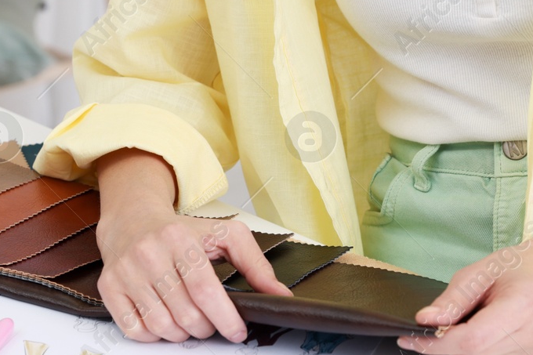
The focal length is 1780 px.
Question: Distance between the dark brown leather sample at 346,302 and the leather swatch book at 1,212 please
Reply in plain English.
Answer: Close to 27.6 cm.

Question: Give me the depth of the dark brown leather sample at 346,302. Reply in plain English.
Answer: 111.6 cm from the camera.

